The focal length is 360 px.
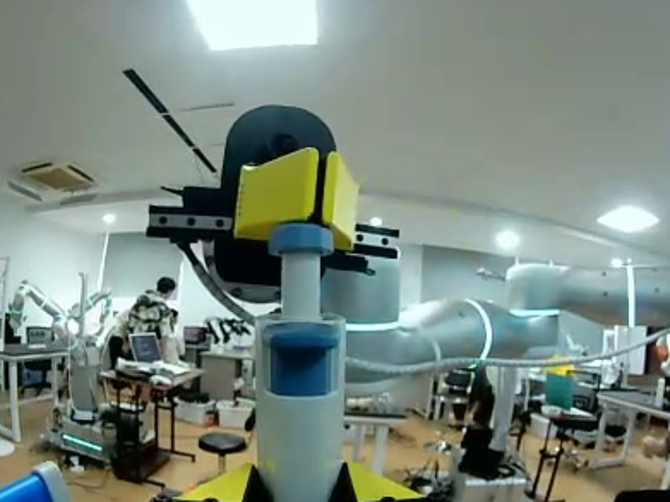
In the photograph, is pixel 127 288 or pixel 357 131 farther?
pixel 127 288

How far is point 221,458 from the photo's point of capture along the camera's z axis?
6.366 ft

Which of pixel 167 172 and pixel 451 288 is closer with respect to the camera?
pixel 167 172

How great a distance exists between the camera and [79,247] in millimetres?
5127

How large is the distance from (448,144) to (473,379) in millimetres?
2348

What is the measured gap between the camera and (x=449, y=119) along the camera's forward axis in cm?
241.9

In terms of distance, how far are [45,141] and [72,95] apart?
0.900m

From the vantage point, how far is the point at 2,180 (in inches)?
115.35

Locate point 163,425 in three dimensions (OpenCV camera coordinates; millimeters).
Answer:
(-1625, 1612, 2876)

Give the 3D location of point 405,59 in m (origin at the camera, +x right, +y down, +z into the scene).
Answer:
(0.418, -1.120, 1.862)

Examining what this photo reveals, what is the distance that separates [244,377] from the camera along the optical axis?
154.70 inches

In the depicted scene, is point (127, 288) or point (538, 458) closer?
point (538, 458)

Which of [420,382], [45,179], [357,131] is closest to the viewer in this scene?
[357,131]

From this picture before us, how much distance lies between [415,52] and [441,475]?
8.912 ft

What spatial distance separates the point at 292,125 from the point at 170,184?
4.082 metres

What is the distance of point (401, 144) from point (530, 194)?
5.095 ft

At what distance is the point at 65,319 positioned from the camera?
2.126 m

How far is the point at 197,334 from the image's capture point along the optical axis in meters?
4.608

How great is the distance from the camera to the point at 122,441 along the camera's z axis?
203.0 centimetres

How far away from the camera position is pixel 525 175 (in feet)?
9.979

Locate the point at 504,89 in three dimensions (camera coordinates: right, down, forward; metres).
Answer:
(1.063, -1.060, 1.957)

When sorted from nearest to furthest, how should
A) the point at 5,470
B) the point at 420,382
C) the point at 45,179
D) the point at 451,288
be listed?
1. the point at 5,470
2. the point at 45,179
3. the point at 420,382
4. the point at 451,288

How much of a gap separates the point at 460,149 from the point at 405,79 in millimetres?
1004
